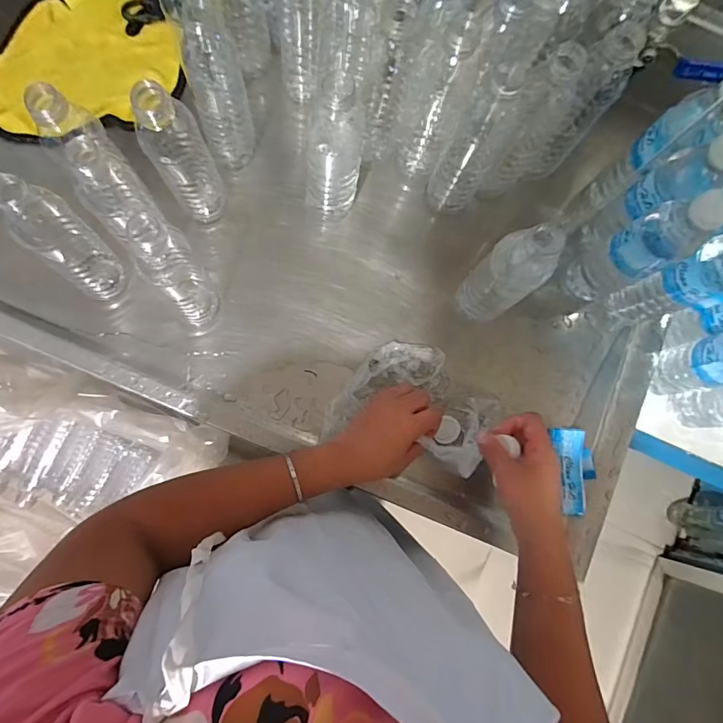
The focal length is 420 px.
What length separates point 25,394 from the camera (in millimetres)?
619

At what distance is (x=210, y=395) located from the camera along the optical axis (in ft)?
1.56

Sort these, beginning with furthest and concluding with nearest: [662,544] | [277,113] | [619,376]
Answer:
[662,544]
[277,113]
[619,376]

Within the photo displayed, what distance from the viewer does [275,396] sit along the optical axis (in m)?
0.49

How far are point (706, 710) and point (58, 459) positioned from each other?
88.90 inches

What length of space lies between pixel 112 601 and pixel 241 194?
50.7 cm

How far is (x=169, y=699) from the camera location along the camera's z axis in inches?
6.07

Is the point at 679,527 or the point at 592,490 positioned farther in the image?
the point at 679,527

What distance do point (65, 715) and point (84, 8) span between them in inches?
29.40

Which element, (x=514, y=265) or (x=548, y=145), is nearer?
(x=514, y=265)

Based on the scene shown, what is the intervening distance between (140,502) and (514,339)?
1.474 feet

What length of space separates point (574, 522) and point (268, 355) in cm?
40.9

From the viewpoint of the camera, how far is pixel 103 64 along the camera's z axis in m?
0.55

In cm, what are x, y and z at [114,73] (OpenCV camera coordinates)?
(-31.1, -35.2, 54.5)

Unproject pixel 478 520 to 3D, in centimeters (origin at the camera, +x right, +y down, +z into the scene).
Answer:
(13.3, 18.9, 48.3)

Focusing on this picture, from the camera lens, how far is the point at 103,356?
0.47 metres

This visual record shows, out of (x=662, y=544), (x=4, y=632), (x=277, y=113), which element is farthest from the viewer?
(x=662, y=544)

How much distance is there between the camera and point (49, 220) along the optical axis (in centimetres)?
37.9

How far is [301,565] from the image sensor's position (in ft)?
0.83

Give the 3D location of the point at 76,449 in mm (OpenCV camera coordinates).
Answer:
(-527, 167, 719)

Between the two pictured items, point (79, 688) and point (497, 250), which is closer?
point (79, 688)

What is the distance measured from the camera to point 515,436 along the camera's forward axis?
44.4 centimetres
